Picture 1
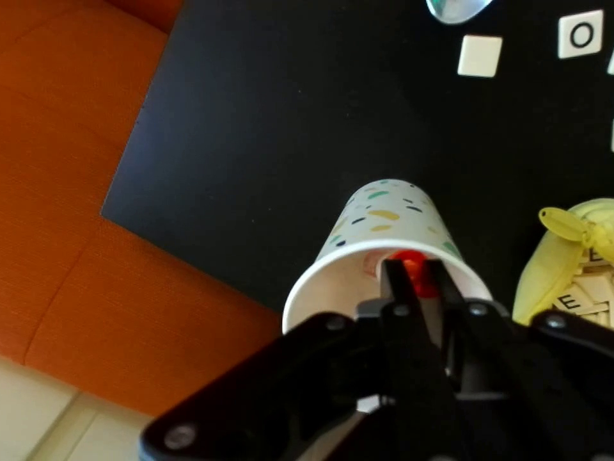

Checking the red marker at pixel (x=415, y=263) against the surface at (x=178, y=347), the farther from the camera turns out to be the surface at (x=178, y=347).
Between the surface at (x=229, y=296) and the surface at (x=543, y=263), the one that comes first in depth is the surface at (x=543, y=263).
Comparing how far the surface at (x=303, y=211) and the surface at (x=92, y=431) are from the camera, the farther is the surface at (x=92, y=431).
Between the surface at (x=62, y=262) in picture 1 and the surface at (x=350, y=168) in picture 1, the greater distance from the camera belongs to the surface at (x=62, y=262) in picture 1.
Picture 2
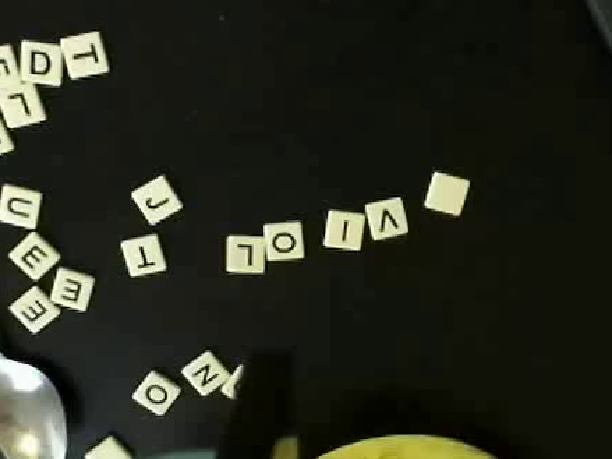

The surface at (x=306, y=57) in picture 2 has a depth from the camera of 0.488 m.
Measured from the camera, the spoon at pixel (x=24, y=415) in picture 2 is 0.539 m away.
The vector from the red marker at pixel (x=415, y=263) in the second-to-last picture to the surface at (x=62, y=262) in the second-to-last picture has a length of 0.380 m.
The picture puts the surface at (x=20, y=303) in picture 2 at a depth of 0.532 m.
